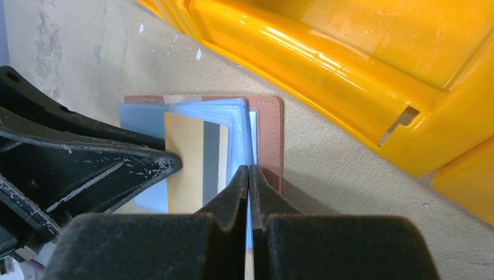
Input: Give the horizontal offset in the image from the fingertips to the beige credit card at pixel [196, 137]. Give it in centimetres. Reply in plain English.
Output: Close to 3.5 centimetres to the left.
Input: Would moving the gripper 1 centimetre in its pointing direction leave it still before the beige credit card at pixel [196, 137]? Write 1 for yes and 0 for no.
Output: 1
